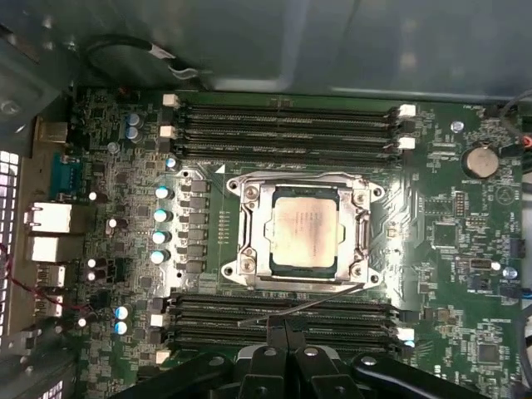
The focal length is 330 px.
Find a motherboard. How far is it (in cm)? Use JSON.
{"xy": [246, 207], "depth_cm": 21.4}
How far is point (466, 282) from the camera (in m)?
0.21
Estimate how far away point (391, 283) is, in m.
0.21
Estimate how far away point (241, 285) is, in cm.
21.5
